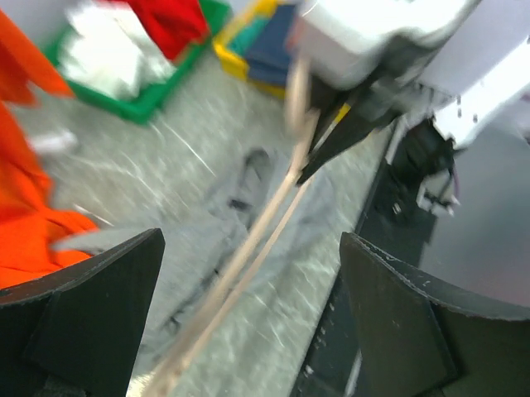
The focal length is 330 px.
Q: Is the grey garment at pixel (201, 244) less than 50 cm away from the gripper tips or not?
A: Yes
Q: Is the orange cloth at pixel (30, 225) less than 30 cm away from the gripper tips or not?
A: No
